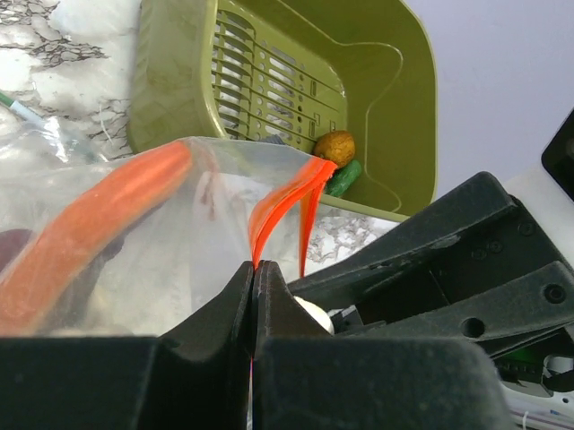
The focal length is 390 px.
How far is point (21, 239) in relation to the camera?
0.30 metres

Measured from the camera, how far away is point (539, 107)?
653mm

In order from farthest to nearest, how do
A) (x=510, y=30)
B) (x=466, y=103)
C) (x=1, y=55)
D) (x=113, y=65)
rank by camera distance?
(x=466, y=103), (x=510, y=30), (x=113, y=65), (x=1, y=55)

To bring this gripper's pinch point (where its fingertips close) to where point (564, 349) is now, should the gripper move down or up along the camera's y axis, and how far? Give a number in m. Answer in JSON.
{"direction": "down", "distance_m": 0.065}

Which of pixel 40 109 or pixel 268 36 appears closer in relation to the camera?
pixel 40 109

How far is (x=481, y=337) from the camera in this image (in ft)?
0.50

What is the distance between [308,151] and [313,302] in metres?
0.41

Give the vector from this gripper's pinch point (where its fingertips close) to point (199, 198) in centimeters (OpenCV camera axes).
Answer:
(-3.9, -3.0, 7.3)

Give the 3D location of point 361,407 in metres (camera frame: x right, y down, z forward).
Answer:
(0.006, 0.015, 0.031)

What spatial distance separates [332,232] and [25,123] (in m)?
0.44

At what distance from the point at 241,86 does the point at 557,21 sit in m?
0.52

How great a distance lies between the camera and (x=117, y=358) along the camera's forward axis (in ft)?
0.11

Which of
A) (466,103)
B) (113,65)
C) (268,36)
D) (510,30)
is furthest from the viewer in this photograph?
(466,103)

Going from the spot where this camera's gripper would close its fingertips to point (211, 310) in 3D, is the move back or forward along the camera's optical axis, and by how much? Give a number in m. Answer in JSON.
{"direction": "back", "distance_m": 0.054}

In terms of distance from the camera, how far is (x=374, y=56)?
56.8 centimetres

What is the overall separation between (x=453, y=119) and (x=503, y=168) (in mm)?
130

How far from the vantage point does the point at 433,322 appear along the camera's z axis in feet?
0.52

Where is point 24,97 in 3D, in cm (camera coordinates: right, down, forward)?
(-22.5, -10.1, 32.5)

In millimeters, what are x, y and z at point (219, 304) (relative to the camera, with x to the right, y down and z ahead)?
(-18, 23, 99)

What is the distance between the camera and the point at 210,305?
98 mm

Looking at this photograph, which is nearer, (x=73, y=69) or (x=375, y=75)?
(x=73, y=69)

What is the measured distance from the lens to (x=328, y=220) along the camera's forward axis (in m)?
0.63

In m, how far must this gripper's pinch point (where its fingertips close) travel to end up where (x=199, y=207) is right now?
0.09

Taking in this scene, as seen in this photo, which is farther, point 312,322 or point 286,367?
point 312,322

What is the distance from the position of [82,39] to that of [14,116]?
10.1cm

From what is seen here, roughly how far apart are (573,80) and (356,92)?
1.117 ft

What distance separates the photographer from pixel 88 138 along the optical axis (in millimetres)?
362
